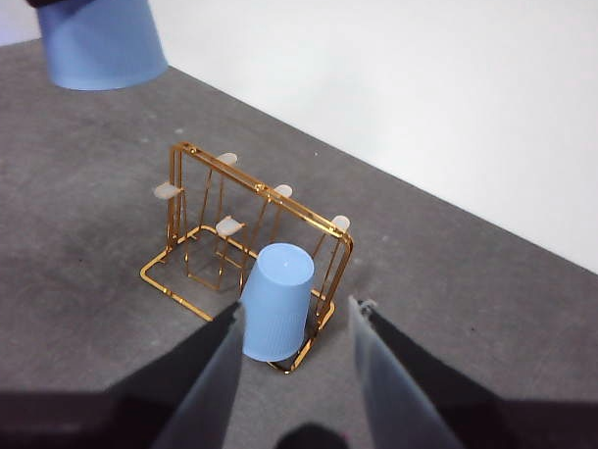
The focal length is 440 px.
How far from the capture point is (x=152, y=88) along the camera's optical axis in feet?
2.897

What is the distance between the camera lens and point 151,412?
0.065 m

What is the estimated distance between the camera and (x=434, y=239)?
0.735m

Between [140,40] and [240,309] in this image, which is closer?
[240,309]

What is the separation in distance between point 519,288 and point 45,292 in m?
0.658

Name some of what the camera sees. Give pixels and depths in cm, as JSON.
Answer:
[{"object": "cup rack", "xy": [196, 249], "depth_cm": 60.1}, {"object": "racked cup", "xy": [275, 302], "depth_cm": 41.0}]

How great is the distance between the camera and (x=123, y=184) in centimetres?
65.9

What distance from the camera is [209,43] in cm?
91.0

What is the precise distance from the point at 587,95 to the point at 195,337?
731mm

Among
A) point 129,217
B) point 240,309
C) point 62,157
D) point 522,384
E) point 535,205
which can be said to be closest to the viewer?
point 240,309

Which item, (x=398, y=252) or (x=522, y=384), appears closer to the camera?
(x=522, y=384)

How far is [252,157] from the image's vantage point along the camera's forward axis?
2.597 feet

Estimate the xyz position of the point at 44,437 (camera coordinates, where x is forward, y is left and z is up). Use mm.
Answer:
(52, 30, -25)

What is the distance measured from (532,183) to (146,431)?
808 millimetres

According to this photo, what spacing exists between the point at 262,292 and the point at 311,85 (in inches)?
21.80

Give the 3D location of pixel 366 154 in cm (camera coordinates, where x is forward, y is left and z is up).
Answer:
(86.9, -13.2, 13.8)

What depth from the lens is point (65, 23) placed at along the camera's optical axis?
0.793ft

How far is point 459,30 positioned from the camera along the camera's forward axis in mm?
681
